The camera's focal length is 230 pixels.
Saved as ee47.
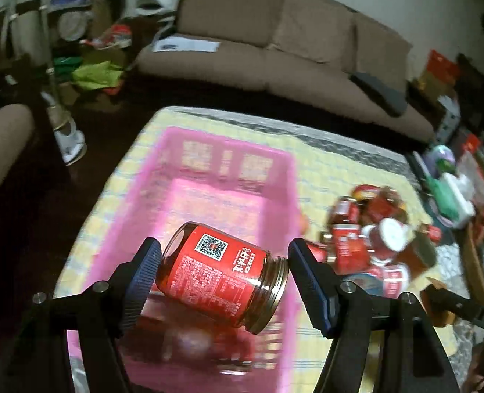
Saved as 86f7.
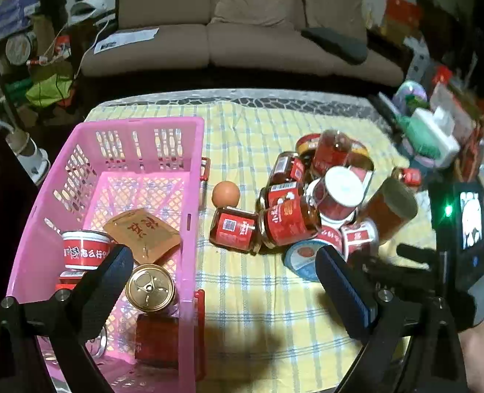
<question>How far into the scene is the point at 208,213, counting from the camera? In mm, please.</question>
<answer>309mm</answer>
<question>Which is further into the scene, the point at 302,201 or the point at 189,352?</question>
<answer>the point at 302,201</answer>
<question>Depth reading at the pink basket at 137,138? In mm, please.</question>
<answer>295mm</answer>
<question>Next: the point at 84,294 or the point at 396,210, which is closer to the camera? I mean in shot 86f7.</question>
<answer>the point at 84,294</answer>
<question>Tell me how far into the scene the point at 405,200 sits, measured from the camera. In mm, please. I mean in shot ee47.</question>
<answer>485mm</answer>
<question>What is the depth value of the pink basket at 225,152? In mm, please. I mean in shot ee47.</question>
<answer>339mm</answer>
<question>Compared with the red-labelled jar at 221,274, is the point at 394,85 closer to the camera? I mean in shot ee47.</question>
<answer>no</answer>
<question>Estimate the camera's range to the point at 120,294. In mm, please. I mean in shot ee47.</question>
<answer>66mm</answer>
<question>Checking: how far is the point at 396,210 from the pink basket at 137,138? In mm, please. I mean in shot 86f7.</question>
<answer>378mm</answer>
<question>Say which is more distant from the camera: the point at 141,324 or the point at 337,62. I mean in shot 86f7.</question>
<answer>the point at 337,62</answer>
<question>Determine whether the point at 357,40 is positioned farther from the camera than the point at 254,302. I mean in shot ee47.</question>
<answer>yes</answer>
